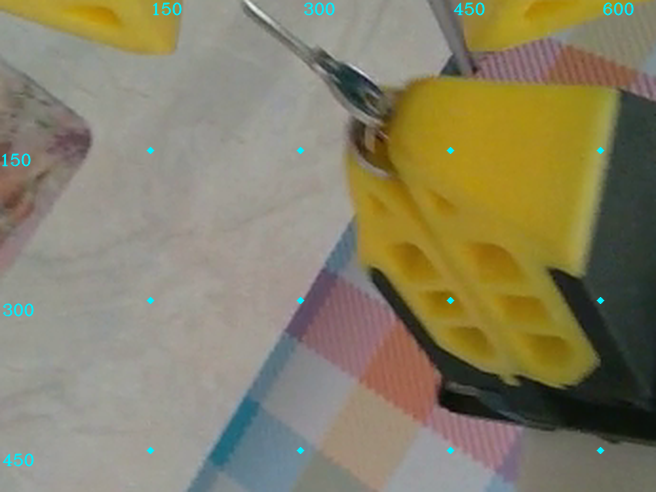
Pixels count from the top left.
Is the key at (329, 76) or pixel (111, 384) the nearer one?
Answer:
the key at (329, 76)
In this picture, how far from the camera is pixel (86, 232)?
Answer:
49.5 centimetres
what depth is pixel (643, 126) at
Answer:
13.7 centimetres
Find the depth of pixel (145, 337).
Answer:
59.8 centimetres
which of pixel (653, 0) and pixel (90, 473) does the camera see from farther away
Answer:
pixel (653, 0)
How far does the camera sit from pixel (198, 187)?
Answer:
56.7 centimetres
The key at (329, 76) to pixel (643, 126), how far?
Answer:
5.8 centimetres
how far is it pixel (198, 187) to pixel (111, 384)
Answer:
17.3 centimetres
